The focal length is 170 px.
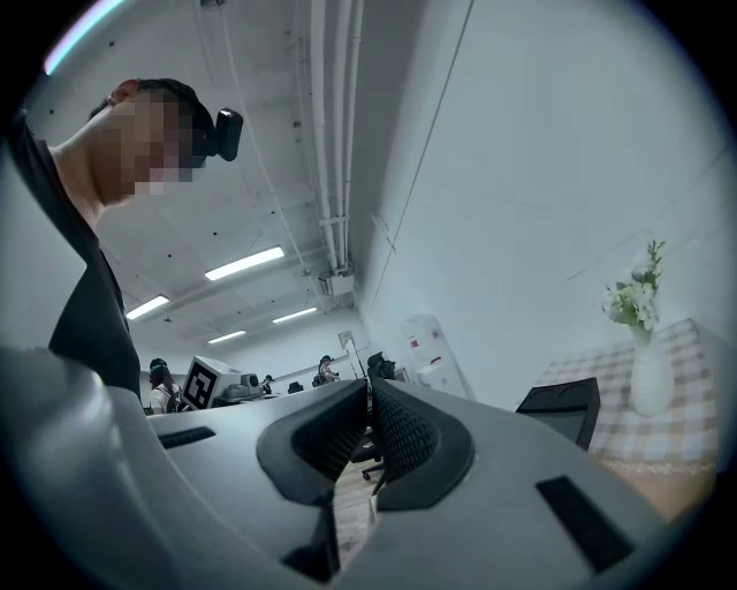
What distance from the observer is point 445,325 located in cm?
141.8

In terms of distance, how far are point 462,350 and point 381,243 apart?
1.566 metres

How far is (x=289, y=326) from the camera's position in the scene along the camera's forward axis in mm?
5179

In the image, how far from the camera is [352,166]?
2.217 m

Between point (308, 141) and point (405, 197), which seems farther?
point (308, 141)

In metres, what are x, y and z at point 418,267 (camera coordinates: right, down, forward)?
(0.456, -0.240, 1.564)

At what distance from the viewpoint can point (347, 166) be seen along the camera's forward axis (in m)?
1.412

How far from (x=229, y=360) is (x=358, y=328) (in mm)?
4403

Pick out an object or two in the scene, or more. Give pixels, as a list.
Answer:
- dark lid [561,402]

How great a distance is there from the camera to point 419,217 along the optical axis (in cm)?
129.1

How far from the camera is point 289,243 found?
3140mm

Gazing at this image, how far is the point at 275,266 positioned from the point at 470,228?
139.64 inches

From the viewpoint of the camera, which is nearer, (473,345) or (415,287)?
(473,345)

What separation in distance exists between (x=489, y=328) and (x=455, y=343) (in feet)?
1.448

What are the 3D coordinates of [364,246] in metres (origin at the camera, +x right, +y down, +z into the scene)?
(-0.082, -0.827, 2.939)

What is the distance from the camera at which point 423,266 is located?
58.46 inches

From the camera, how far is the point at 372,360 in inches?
96.87

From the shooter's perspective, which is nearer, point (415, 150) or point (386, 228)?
point (415, 150)
